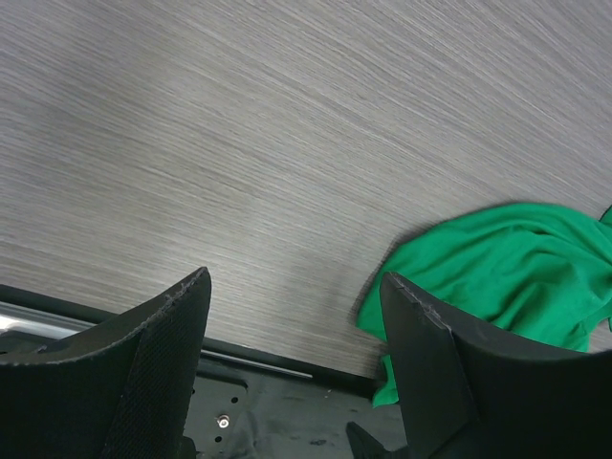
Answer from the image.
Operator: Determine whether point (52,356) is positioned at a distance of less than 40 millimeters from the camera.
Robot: No.
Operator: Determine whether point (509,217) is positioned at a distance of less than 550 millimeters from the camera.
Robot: Yes.
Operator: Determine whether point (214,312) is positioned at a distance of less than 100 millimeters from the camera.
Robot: No.
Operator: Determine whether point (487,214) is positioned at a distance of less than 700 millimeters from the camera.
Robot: Yes.
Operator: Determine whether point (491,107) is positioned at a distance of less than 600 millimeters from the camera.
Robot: Yes.
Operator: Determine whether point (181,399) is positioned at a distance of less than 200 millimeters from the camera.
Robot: Yes.
